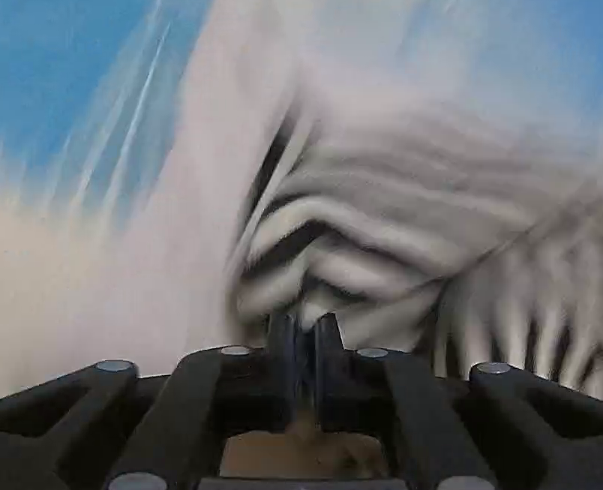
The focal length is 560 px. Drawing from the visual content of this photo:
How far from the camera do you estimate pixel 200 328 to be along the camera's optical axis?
200 mm

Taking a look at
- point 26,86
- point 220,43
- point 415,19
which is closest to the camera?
point 26,86

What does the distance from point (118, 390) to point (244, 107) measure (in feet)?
0.530

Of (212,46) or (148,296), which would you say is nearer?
(148,296)

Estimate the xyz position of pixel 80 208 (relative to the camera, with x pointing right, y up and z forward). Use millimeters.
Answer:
(-83, 12, 198)

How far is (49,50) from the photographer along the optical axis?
0.210 meters

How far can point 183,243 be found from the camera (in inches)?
8.15

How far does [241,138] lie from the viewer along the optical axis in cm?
22.4

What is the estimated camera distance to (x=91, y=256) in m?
0.196

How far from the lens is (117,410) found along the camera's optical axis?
0.085 m

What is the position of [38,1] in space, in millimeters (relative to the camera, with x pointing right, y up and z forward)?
(-119, 106, 214)

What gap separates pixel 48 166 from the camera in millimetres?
199

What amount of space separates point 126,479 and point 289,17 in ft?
0.748

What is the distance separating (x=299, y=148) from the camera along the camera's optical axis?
226 millimetres

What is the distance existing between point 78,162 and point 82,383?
0.134m

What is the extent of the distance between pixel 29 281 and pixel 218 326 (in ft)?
0.234

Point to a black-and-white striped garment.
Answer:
[471,230]

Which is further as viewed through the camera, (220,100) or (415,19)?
(415,19)
